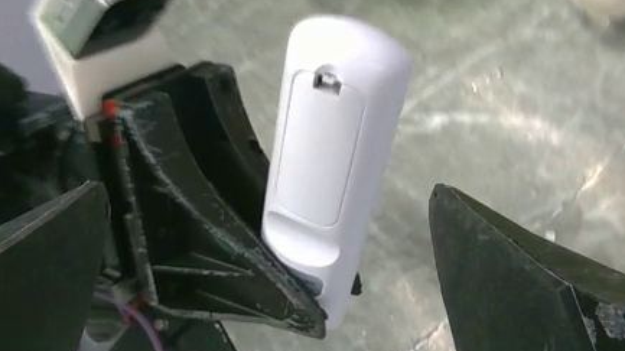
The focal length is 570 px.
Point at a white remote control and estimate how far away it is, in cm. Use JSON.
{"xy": [348, 71], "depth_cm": 18.7}
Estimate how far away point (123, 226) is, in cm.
25.1
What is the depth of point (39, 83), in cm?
74.1
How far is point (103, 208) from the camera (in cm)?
14.7
